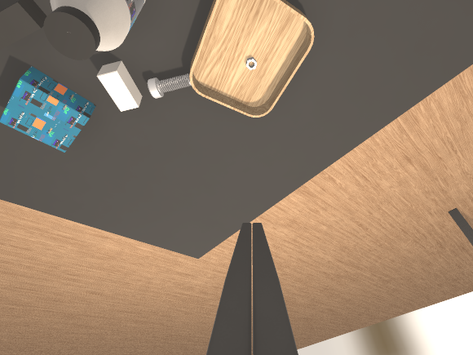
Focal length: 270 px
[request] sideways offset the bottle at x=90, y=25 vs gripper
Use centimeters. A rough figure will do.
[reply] 11 cm left.
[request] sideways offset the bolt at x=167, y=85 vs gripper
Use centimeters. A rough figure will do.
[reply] 11 cm left.
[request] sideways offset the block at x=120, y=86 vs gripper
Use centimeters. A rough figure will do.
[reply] 16 cm left.
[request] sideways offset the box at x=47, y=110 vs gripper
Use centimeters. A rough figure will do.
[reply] 26 cm left.
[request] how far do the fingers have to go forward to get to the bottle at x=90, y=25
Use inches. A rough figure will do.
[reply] Approx. 4 in.
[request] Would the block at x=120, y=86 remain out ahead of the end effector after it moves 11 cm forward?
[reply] Yes.
